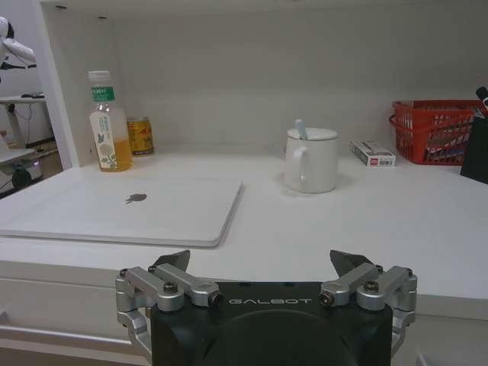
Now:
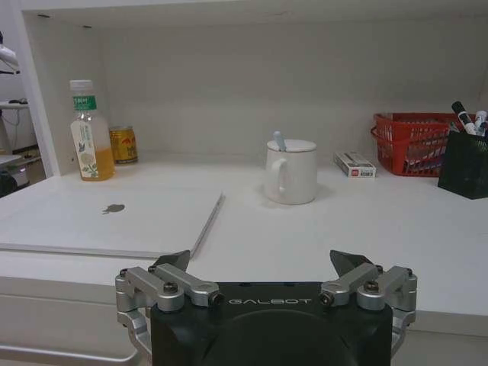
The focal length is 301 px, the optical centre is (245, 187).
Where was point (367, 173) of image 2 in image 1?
[386, 162]
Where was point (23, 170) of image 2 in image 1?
[36, 163]
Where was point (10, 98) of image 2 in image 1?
[22, 93]
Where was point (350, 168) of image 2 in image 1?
[369, 157]
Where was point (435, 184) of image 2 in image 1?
[457, 173]
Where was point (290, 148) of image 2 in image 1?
[311, 136]
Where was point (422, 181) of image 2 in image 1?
[443, 170]
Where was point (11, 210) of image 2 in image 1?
[36, 200]
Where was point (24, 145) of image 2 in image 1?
[37, 139]
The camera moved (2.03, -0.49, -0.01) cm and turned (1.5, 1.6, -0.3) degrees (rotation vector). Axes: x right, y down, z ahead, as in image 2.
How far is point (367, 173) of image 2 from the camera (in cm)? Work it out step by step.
Match in image 1: (386, 162)
Lens distortion: small
With the camera's turn undone = (386, 162) rotated by (-1.5, -1.6, 0.3) degrees = (376, 171)
Parallax in x = 376 - 367 = 9 px, too small to triangulate
Depth by eye ≈ 63.0 cm
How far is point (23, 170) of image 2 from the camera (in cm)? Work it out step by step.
Match in image 1: (36, 163)
Lens distortion: small
With the camera's turn undone = (36, 163) rotated by (-1.5, -1.6, 0.3) degrees = (24, 169)
Parallax in x = 24 - 23 = 1 px, too small to triangulate
Depth by eye ≈ 269.5 cm
